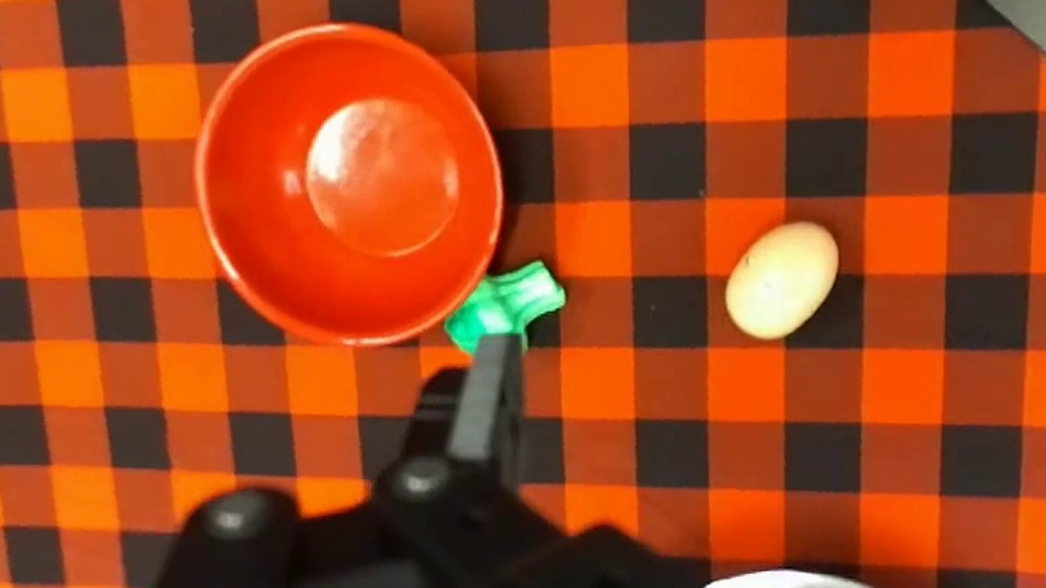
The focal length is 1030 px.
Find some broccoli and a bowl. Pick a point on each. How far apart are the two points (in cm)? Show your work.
Broccoli: pixel (503, 301), depth ≈ 54.2 cm
Bowl: pixel (350, 185), depth ≈ 57.0 cm
Difference in the image plane ≈ 10.8 cm
Depth difference = 57.0 - 54.2 = 2.8 cm
Distance = sqrt(difference in the image plane^2 + depth difference^2) = sqrt(10.8^2 + 2.8^2) = 11.2 cm
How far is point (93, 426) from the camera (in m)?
0.635
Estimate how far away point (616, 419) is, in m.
0.569
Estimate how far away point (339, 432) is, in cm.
60.4
